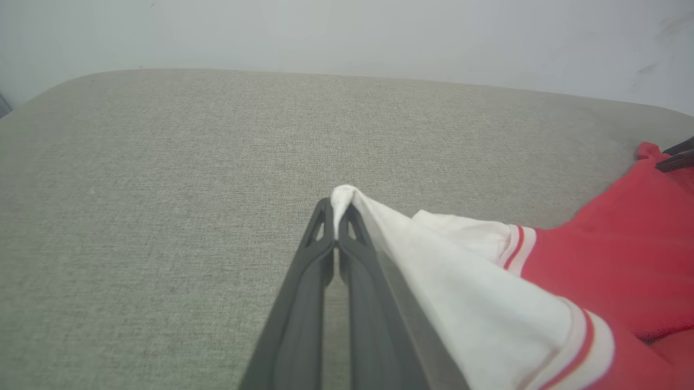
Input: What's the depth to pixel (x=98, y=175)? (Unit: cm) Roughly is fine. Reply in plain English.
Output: Seen from the camera, pixel (x=98, y=175) lies at a depth of 20 centimeters.
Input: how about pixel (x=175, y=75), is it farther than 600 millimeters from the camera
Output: no
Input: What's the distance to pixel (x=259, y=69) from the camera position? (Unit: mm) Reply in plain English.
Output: The range from the camera to pixel (x=259, y=69) is 543 millimeters.
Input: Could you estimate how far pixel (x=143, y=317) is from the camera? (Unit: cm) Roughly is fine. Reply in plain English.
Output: Measured from the camera, pixel (x=143, y=317) is 13 centimeters away.
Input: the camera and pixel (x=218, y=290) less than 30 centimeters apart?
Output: yes
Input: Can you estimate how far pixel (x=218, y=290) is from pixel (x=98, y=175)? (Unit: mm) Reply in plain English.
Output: Pixel (x=98, y=175) and pixel (x=218, y=290) are 148 millimeters apart.
